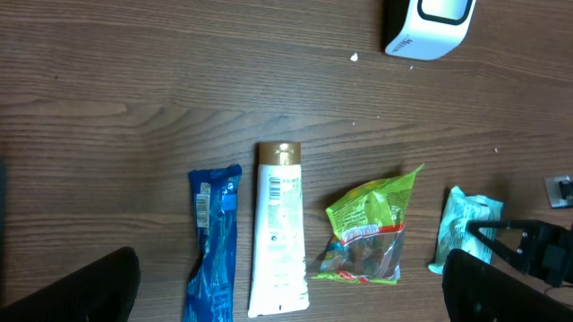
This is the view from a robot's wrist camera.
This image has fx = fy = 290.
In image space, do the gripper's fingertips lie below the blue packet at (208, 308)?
no
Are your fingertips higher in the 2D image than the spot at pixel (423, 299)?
yes
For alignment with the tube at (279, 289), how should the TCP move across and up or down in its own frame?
left 0.010 metres / down 0.220 metres
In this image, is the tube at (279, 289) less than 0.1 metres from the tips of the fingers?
no
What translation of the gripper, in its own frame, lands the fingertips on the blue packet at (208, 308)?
left 0.088 metres / down 0.215 metres / forward 0.146 metres
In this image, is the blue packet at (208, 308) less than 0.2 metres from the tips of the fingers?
no
